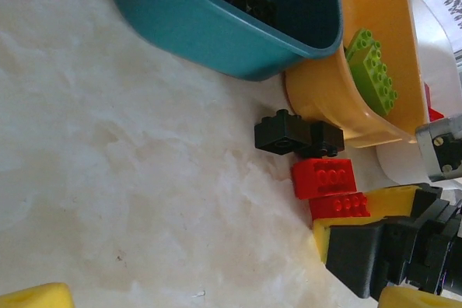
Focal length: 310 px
If the camera rolled a half turn around its lens axis, which side of the image would the red lego @ (318, 178) be on, right or left?
Left
If a plan requires the red lego @ (318, 178) to be left of the gripper in the camera view, is that requirement met?
No
